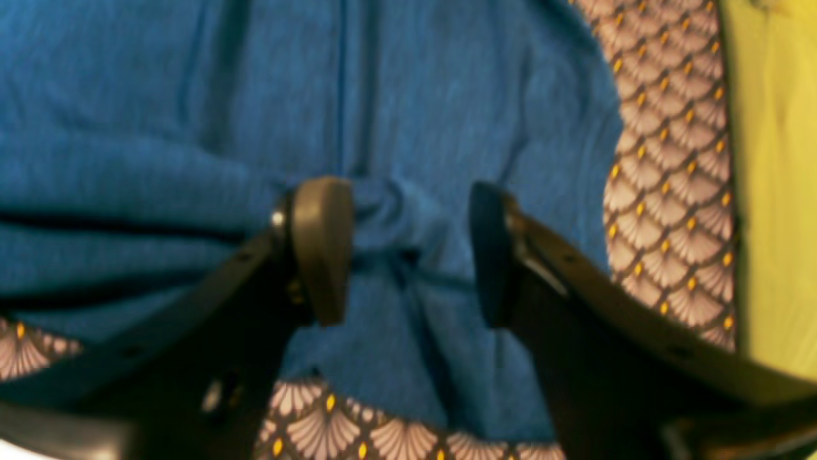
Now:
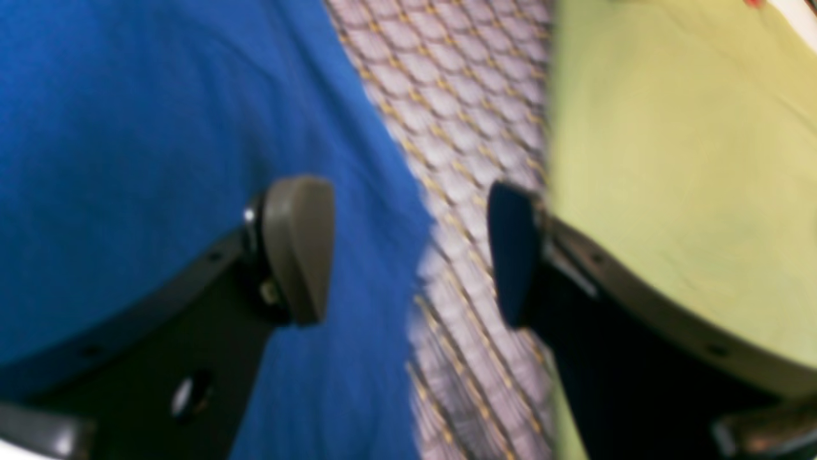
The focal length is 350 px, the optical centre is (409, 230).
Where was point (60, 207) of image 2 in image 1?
hidden
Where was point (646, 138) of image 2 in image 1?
[812, 137]
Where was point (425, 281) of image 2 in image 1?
hidden
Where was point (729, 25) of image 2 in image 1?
out of view
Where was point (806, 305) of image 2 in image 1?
out of view
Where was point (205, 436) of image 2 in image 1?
on the gripper
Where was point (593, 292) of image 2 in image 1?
on the gripper
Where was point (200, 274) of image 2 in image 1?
on the gripper
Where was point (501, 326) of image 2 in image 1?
hidden
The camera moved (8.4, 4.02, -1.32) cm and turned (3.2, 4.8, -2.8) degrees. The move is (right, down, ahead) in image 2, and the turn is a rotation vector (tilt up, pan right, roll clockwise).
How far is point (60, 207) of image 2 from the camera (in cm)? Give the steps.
In image 1: hidden, so can't triangulate
Depth ≈ 16.4 cm
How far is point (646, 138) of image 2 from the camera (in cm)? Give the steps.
In image 1: (812, 137)
Lens distortion: too large to triangulate
Depth ≈ 31.0 cm
